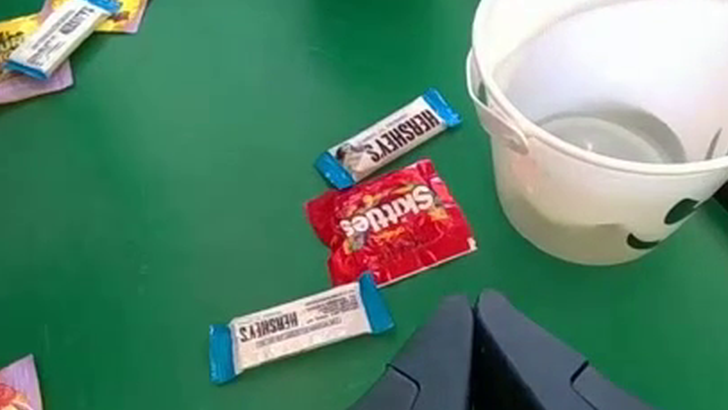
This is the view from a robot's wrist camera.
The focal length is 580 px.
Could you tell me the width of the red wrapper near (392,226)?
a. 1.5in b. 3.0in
b
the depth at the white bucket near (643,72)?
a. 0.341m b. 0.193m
a
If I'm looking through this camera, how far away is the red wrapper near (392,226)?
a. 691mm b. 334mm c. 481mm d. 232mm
b
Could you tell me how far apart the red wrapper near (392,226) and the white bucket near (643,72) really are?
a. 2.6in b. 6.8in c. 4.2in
b
